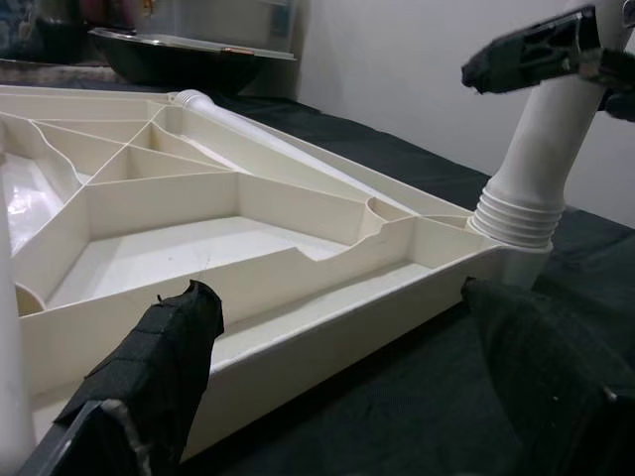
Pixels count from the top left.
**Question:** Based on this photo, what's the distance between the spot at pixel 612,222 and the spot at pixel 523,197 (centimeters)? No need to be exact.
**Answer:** 32 centimeters

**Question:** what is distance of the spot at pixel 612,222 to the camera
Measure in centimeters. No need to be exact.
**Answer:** 48 centimeters

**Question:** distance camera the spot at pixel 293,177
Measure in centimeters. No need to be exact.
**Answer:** 37 centimeters

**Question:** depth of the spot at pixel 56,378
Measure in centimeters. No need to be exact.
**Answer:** 15 centimeters

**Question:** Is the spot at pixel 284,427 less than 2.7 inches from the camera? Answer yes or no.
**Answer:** No

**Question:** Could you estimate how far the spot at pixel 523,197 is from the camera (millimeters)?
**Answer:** 252 millimeters

